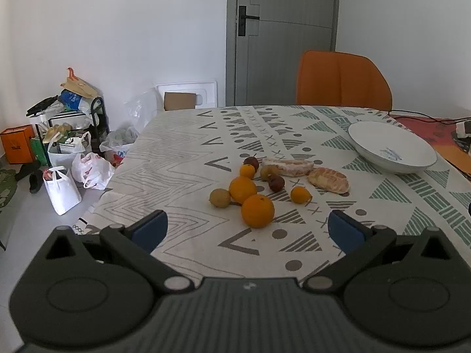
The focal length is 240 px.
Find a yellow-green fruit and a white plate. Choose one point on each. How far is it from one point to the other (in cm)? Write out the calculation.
Yellow-green fruit: at (219, 197), depth ≈ 31.6 cm
White plate: at (392, 147), depth ≈ 49.1 cm
Gap across the image ≈ 37.3 cm
Depth gap = 49.1 - 31.6 = 17.5 cm
Distance = √(gap across the image² + depth gap²) = √(37.3² + 17.5²) = 41.2 cm
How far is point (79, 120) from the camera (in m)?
1.525
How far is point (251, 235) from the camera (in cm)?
28.1
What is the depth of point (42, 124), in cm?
147.2
